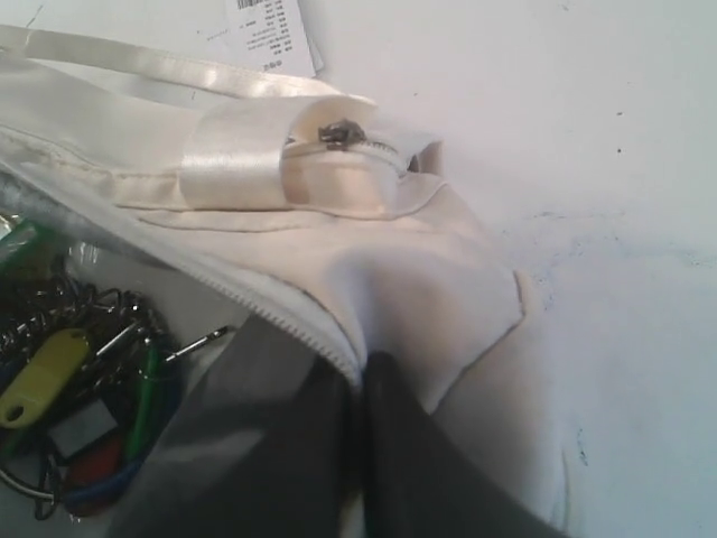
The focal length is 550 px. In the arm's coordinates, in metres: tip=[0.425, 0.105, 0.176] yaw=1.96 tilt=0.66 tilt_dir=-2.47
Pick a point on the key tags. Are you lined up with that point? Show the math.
Key tags: at (84, 418)
Spot straight below the gripper: (419, 398)
Gap right in the image ≈ -0.137 m
Gap up in the image ≈ -0.010 m
Image right, in the arm's axes = (cos(yaw), sin(yaw)) = (cos(1.96), sin(1.96)) = (-0.379, 0.925)
Image up, in the arm's axes = (-sin(yaw), cos(yaw)) = (-0.925, -0.379)
Move = gap right × image right + gap up × image up = -0.137 × (-0.379, 0.925) + (-0.010) × (-0.925, -0.379) = (0.061, -0.123) m
Target = tip + move = (0.425, 0.105) + (0.061, -0.123) = (0.486, -0.018) m
Distance to move = √(0.061² + (-0.123)²) = 0.137 m
Lined up (within 0.02 m)? 0.137 ≥ 0.02, so no
